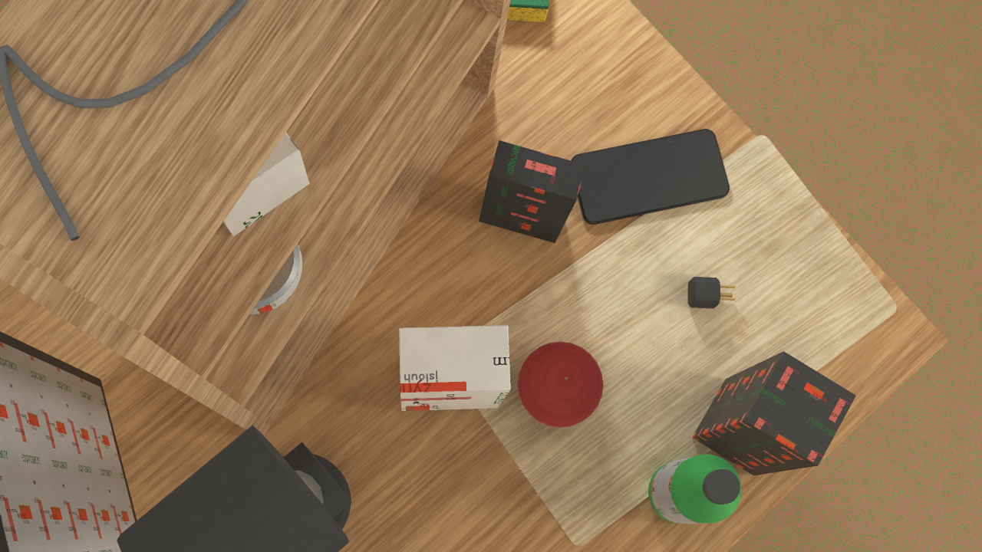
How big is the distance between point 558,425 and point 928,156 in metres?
1.146

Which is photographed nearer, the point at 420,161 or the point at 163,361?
the point at 163,361

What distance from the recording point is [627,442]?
121.1 cm

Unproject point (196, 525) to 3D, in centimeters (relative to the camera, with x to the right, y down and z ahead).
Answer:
(-12.9, 10.9, 52.2)

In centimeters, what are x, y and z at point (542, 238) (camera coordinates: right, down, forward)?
(5.4, -4.0, 124.3)

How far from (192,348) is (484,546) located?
476 millimetres

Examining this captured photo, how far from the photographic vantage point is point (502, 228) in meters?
1.249

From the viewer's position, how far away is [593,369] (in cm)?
115.7

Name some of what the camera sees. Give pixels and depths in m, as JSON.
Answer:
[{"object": "bottle", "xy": [695, 490], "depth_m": 1.058}]

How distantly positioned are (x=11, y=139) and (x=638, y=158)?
75.7 centimetres

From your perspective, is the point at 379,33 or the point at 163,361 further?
the point at 379,33

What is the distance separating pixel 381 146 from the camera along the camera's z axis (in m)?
1.045

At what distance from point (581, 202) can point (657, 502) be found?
0.318 meters

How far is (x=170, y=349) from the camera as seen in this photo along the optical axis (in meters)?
0.806

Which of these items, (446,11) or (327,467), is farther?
(327,467)

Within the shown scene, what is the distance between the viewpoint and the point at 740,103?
201.9cm

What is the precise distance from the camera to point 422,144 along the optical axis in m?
1.248

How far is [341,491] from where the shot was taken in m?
1.061
